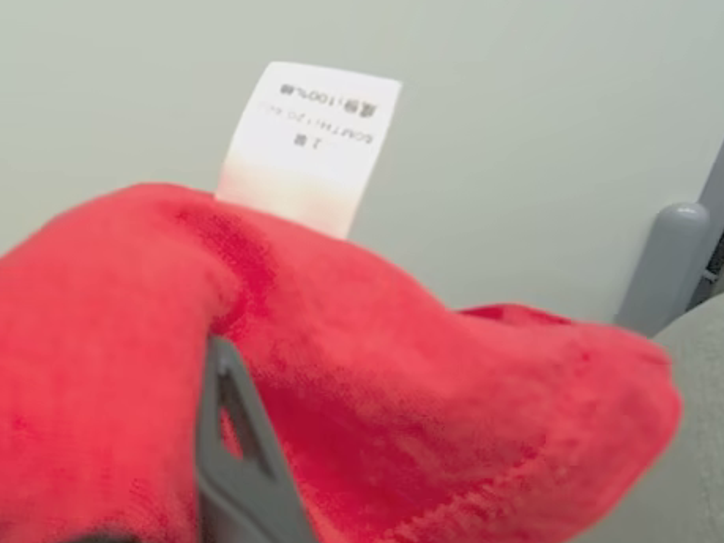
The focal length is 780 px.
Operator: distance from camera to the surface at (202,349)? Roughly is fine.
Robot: Approx. 82 millimetres.
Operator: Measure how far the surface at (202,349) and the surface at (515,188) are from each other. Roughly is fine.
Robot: Approx. 640 millimetres.
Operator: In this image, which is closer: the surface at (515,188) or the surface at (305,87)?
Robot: The surface at (305,87).
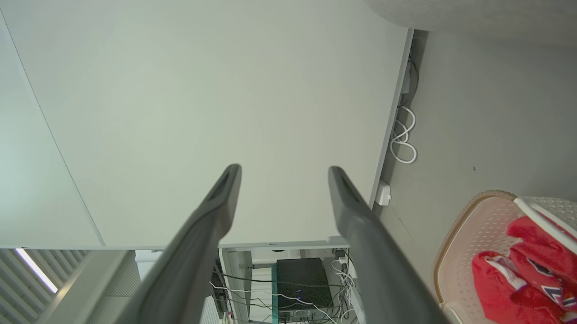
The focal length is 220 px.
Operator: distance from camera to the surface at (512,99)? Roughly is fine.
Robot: Approx. 422 millimetres.
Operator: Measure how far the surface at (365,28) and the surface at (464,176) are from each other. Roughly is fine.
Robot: Approx. 485 millimetres.
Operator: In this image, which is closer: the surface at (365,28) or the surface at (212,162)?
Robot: The surface at (365,28).
